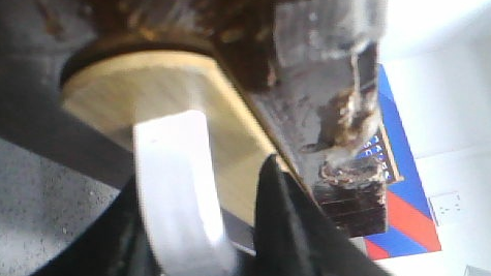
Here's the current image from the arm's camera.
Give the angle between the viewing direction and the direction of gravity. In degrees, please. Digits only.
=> 77
